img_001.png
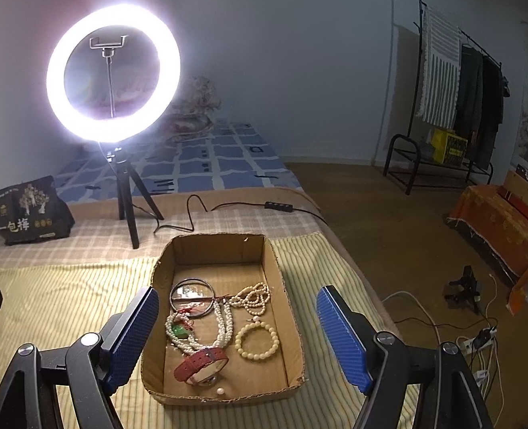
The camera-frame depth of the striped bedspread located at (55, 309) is 28.1 cm.
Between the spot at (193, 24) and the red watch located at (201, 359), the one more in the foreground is the red watch located at (201, 359).
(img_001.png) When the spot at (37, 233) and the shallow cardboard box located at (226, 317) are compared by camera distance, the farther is the spot at (37, 233).
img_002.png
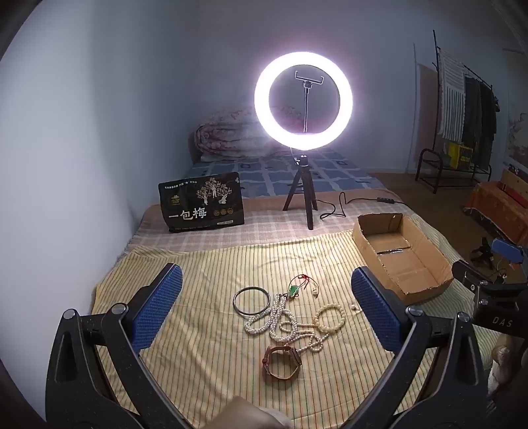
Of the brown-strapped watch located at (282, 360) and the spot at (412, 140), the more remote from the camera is the spot at (412, 140).
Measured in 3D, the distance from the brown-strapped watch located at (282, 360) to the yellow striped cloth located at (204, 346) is 12.7 cm.
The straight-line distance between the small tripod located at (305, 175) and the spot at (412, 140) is 204.7 cm.
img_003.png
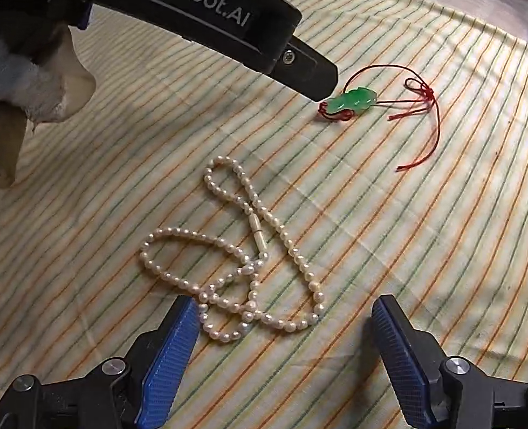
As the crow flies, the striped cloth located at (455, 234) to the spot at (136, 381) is 13.2 cm.
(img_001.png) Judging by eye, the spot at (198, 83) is 102.6 cm from the camera.
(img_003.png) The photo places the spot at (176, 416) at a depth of 11.1 cm.
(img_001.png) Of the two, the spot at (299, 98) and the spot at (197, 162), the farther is the spot at (299, 98).
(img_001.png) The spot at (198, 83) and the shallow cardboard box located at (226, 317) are 107.2 cm apart.
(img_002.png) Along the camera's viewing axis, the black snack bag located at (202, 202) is 55.0 cm out.
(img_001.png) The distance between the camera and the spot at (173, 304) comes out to 33.9 cm.
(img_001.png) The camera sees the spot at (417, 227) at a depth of 124.4 cm.
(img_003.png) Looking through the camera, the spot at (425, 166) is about 14.4 cm away.
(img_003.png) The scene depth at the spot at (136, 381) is 7.2 cm.
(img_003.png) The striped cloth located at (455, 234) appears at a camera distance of 12.7 cm.
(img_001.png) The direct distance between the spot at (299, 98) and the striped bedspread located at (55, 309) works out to 180.5 cm.
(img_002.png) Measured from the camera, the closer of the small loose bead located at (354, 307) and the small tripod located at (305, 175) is the small loose bead.
